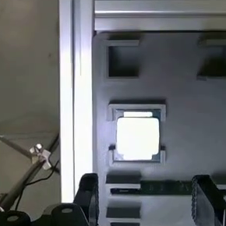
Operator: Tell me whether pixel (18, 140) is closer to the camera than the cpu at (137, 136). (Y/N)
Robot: N
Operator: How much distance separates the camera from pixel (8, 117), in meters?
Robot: In camera coordinates, pixel (8, 117) has a depth of 1.123 meters.
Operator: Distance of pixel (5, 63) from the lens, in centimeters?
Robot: Looking through the camera, pixel (5, 63) is about 109.8 centimeters away.
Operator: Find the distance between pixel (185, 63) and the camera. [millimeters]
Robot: Seen from the camera, pixel (185, 63) lies at a depth of 305 millimeters.
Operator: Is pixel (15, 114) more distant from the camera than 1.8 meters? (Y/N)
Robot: N
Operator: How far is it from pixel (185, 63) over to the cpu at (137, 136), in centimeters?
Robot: The straight-line distance between pixel (185, 63) and the cpu at (137, 136) is 8.7 centimeters.
